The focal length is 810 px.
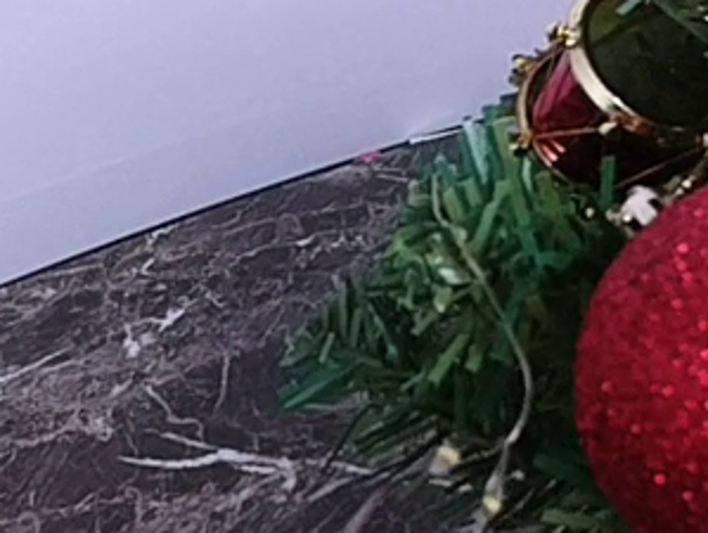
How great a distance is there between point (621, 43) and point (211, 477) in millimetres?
271

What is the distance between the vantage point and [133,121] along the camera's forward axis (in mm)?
496

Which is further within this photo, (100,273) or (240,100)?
(240,100)

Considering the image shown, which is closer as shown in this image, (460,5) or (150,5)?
(150,5)

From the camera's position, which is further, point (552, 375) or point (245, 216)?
point (245, 216)

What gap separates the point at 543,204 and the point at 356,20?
18.29 inches

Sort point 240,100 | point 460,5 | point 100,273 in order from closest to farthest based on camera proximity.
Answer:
point 100,273
point 240,100
point 460,5

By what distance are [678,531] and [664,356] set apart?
19 millimetres

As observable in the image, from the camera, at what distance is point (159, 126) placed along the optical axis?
0.508 metres

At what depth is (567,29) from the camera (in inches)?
5.14

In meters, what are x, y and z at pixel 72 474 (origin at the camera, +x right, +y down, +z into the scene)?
(-0.128, 0.090, 0.341)

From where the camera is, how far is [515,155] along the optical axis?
0.123 m

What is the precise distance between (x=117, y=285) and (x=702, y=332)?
42.0 cm

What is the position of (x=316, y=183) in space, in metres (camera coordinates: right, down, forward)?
(-0.025, -0.055, 0.538)

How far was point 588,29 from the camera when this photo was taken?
5.02 inches

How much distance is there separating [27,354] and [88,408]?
0.062 meters

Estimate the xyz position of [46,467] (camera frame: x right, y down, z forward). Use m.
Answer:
(-0.142, 0.088, 0.345)

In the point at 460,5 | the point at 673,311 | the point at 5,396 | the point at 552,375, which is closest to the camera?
the point at 673,311

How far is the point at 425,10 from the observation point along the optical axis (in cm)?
57.3

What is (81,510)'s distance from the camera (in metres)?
0.325

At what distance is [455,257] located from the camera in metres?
0.117

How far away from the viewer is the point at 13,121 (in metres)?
0.451

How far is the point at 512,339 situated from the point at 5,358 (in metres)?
0.366
